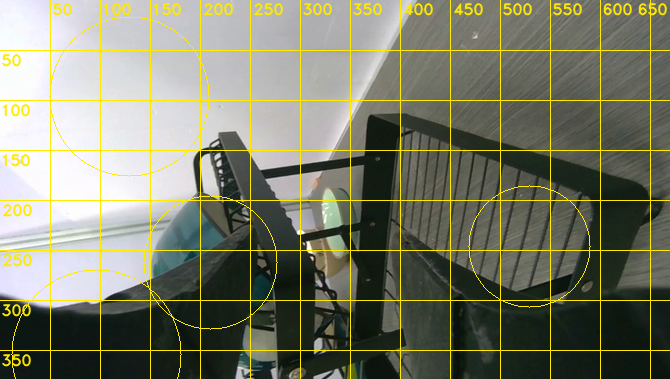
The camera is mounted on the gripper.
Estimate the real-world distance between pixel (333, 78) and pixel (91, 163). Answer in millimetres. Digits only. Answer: 465
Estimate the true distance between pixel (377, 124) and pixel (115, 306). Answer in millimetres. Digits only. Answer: 380
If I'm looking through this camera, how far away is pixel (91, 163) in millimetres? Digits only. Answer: 618
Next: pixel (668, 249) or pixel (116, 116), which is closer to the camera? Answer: pixel (668, 249)
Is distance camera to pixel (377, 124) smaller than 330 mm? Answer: nope
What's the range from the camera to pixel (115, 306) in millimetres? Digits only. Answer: 60
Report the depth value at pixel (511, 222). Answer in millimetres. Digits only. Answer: 321
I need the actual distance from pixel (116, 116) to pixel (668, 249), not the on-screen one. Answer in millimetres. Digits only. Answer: 640
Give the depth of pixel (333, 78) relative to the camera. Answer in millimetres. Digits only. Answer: 553
